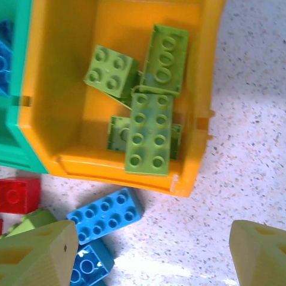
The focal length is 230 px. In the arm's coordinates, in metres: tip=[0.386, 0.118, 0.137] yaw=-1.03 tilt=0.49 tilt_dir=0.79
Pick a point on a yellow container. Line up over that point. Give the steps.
Yellow container: pixel (66, 89)
Where the gripper would land: (167, 191)
Offset right in the picture ≈ -0.082 m
Offset up in the picture ≈ 0.082 m
Picture right, in the arm's axes = (cos(yaw), sin(yaw)) = (cos(-1.03), sin(-1.03)) = (0.515, -0.857)
Picture up, in the arm's axes = (-sin(yaw), cos(yaw)) = (0.857, 0.515)
Move = offset right × picture right + offset up × picture up = -0.082 × (0.515, -0.857) + 0.082 × (0.857, 0.515) = (0.028, 0.113) m
New position = tip + move = (0.386, 0.118) + (0.028, 0.113) = (0.414, 0.231) m
Length of the move = √(0.028² + 0.113²) = 0.116 m
Lined up before the move (within 0.02 m)? 0.116 ≥ 0.02, so no
